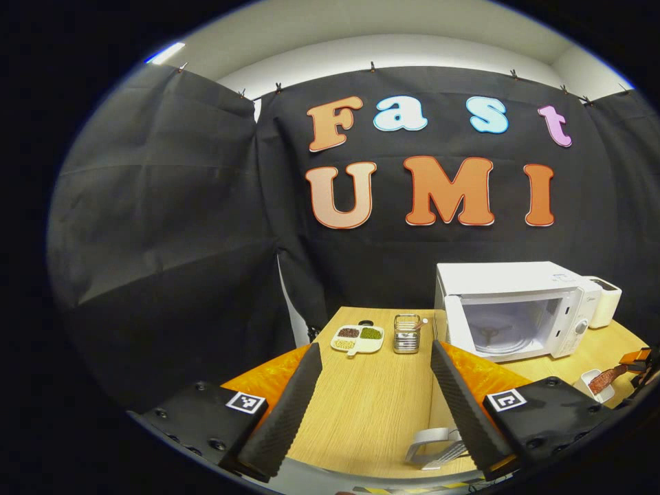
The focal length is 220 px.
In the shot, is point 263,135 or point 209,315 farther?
point 263,135

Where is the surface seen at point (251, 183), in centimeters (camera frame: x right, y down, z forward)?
(-40.7, -36.4, 103.1)

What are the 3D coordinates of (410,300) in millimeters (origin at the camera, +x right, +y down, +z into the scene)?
(351, 270, 898)

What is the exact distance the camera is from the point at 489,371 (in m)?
0.08

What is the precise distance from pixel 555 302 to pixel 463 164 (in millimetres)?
659

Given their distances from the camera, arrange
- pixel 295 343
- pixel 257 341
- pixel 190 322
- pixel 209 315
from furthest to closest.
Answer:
pixel 295 343 → pixel 257 341 → pixel 209 315 → pixel 190 322

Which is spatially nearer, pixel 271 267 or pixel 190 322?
pixel 190 322

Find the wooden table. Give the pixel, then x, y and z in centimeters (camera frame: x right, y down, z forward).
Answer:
[372,405], at (7.2, 39.8, 36.5)

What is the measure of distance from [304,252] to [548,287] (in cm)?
104.0

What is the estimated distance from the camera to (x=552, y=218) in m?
0.57

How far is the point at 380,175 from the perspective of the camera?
832 millimetres

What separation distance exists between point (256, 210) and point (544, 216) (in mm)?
1334

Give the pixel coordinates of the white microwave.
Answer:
(516, 313)

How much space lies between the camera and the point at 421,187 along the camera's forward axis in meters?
0.77

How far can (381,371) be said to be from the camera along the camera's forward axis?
48.5cm

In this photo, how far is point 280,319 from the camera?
109.3cm

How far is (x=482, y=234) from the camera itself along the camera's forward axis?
2.332 ft

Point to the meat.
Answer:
(602, 379)

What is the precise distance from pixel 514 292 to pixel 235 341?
983 mm

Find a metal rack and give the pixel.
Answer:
(437, 443)

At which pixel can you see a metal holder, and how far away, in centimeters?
[406, 333], 58.2 centimeters

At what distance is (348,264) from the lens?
1002 millimetres
